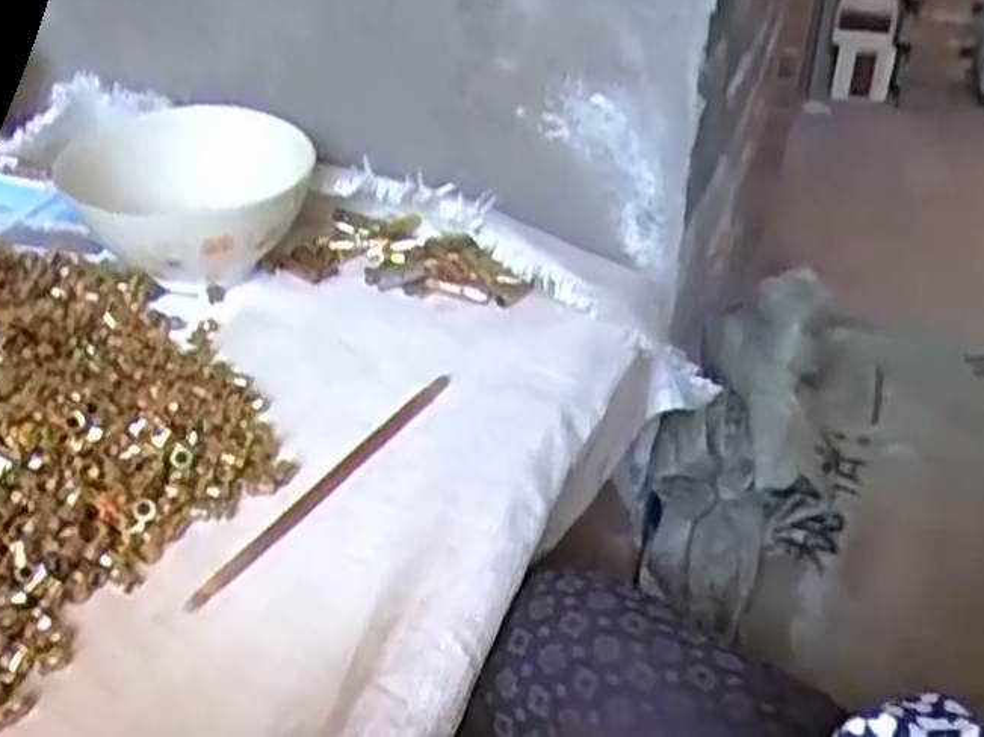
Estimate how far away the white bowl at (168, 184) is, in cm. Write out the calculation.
Edges: (51, 173), (313, 173)
Actual size: about 16.0 cm
Size in the image = 313 - 51 = 262 px
Focal length: about 1030 px
Depth = focal length * actual size / size in the image = 1030 * 16.0 / 262 = 62.9 cm
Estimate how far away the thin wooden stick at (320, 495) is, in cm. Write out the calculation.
Edges: (187, 609), (449, 376)
Actual size: about 16.8 cm
Size in the image = sqrt((449 - 187)^2 + (609 - 376)^2) = 351 px
Depth = focal length * actual size / size in the image = 1030 * 16.8 / 351 = 49.3 cm
